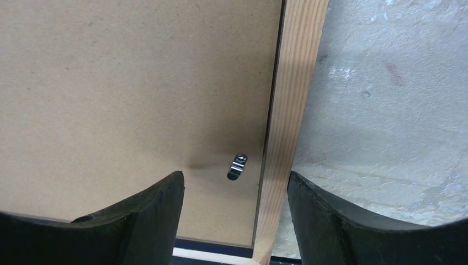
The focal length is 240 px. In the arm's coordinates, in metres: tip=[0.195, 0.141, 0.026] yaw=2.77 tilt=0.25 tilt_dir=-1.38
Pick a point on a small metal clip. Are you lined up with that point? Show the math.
Small metal clip: at (238, 164)
Going straight down, the gripper lands at: (237, 168)
Error right in the picture ≈ 0.000 m
Error up in the picture ≈ 0.003 m
Picture right, in the arm's axes = (cos(yaw), sin(yaw)) = (cos(2.77), sin(2.77)) = (-0.932, 0.363)
Picture up, in the arm's axes = (-sin(yaw), cos(yaw)) = (-0.363, -0.932)
Move = error right * picture right + error up * picture up = 0.000 * (-0.932, 0.363) + 0.003 * (-0.363, -0.932) = (-0.001, -0.003) m
New position = tip + move = (0.195, 0.141) + (-0.001, -0.003) = (0.194, 0.138) m
Length of the move = sqrt((-0.001)^2 + (-0.003)^2) = 0.003 m
Lined up (within 0.02 m)? 0.003 < 0.02, so yes
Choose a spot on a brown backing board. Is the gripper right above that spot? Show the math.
Brown backing board: at (135, 77)
Going straight down, the gripper lands at: (237, 168)
Error right in the picture ≈ -0.056 m
Error up in the picture ≈ 0.059 m
Picture right, in the arm's axes = (cos(yaw), sin(yaw)) = (cos(2.77), sin(2.77)) = (-0.932, 0.363)
Picture up, in the arm's axes = (-sin(yaw), cos(yaw)) = (-0.363, -0.932)
Move = error right * picture right + error up * picture up = -0.056 * (-0.932, 0.363) + 0.059 * (-0.363, -0.932) = (0.031, -0.075) m
New position = tip + move = (0.195, 0.141) + (0.031, -0.075) = (0.226, 0.066) m
Length of the move = sqrt(0.031^2 + (-0.075)^2) = 0.081 m
Lined up (within 0.02 m)? 0.081 >= 0.02, so no
